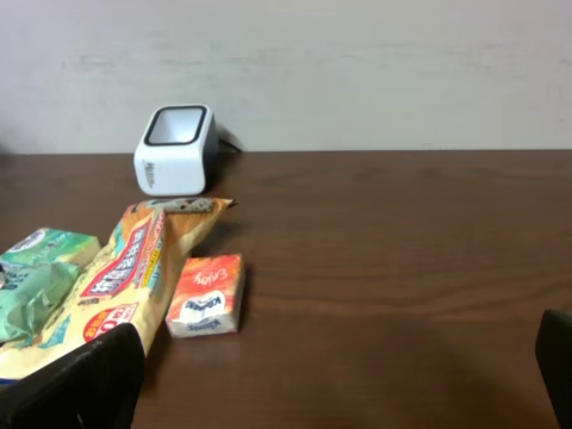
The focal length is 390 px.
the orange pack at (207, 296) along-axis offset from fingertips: 17.7 cm
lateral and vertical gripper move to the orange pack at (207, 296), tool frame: Left 9.9 cm; down 11.5 cm
